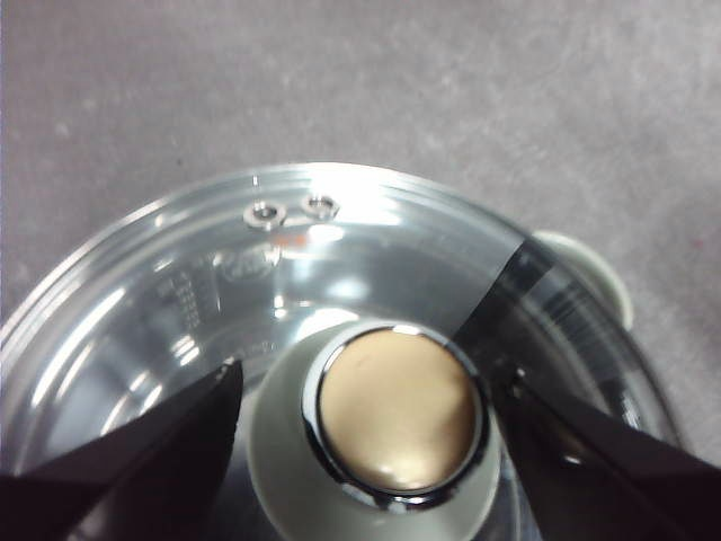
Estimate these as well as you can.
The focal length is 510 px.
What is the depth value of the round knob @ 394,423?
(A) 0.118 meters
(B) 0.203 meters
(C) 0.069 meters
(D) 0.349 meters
A
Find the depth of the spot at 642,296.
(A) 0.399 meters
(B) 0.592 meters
A
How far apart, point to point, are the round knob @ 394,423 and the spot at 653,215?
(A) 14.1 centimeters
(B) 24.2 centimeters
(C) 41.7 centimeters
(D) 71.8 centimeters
C
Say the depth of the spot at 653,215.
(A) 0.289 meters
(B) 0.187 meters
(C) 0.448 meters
C
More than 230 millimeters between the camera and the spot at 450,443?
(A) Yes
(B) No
B
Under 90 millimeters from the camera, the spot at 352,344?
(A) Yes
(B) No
B
